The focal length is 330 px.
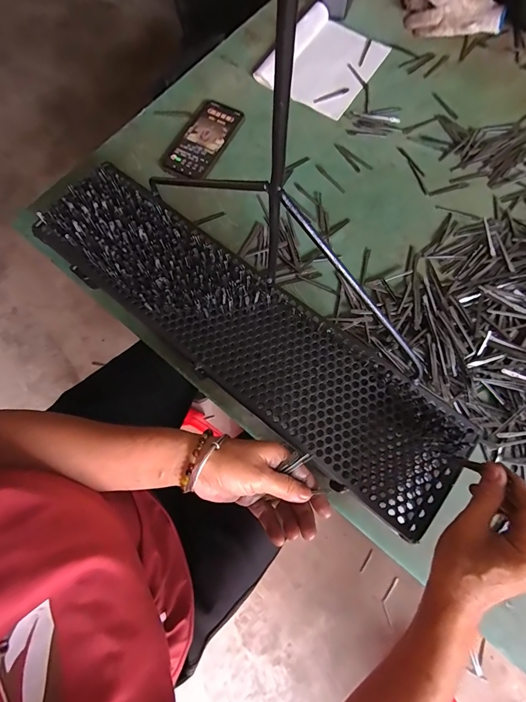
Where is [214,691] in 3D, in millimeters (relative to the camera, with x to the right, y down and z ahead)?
(-130, 903, 871)

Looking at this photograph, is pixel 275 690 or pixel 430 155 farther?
pixel 275 690

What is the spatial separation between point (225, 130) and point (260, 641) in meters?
1.21

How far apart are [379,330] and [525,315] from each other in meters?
0.20

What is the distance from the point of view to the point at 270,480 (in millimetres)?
296

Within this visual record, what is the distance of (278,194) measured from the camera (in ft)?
0.89

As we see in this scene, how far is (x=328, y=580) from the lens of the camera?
0.92 m

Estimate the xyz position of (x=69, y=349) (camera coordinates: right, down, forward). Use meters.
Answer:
(-0.658, -0.005, 1.114)

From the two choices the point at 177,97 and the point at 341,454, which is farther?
the point at 177,97

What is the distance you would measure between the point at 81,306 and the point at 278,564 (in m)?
1.05

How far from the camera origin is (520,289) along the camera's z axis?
17.99 inches

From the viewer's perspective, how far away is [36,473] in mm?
282

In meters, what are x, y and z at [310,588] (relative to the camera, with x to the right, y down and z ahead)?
(0.131, 0.662, 0.915)

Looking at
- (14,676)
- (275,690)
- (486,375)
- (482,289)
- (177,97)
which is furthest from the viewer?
(275,690)

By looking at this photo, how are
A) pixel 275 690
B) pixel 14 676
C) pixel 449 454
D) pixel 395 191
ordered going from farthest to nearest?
1. pixel 275 690
2. pixel 395 191
3. pixel 449 454
4. pixel 14 676

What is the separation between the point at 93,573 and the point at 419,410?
334mm

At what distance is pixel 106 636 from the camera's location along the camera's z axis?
0.722ft

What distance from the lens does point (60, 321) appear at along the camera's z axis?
1148mm

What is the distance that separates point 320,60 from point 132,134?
373mm

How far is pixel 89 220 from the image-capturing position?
437mm

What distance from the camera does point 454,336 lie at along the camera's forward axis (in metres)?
0.44

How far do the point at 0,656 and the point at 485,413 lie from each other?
510 millimetres

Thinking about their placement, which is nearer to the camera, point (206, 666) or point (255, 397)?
point (255, 397)
